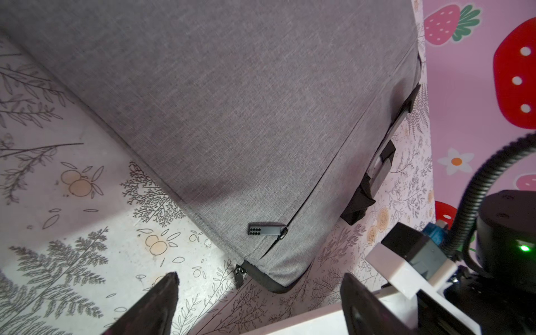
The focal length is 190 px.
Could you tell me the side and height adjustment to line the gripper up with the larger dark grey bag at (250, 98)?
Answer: 0.8 cm left and 7.3 cm up, then it's aligned.
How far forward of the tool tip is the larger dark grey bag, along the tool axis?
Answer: 7.2 cm along the approach axis.
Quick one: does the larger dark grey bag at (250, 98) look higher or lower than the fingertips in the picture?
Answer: In the picture, the larger dark grey bag at (250, 98) appears higher than the fingertips.
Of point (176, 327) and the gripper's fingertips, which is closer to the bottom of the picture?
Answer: Point (176, 327) is closer to the bottom edge than the gripper's fingertips.
